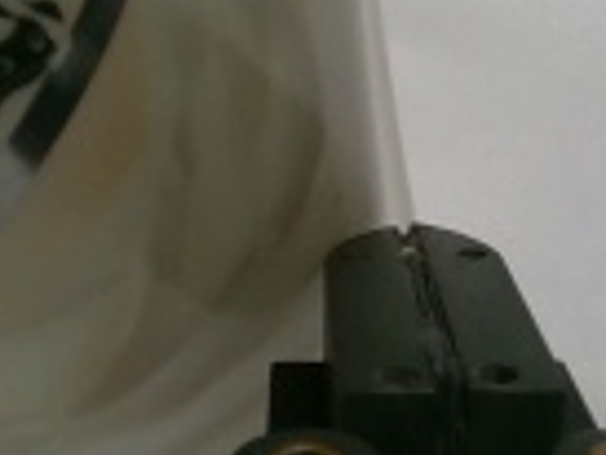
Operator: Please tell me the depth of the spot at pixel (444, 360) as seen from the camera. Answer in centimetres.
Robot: roughly 8.4 cm
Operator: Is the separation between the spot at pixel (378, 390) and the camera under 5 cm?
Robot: no
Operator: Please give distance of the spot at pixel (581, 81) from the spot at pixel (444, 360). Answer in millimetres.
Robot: roughly 91 mm
